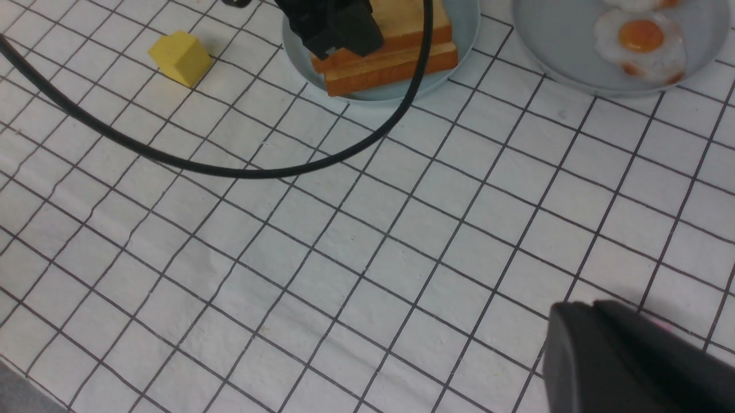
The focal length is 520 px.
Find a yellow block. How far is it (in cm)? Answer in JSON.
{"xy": [180, 55], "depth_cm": 48.8}
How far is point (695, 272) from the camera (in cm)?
39.1
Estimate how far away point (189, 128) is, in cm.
49.5
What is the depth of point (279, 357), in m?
0.400
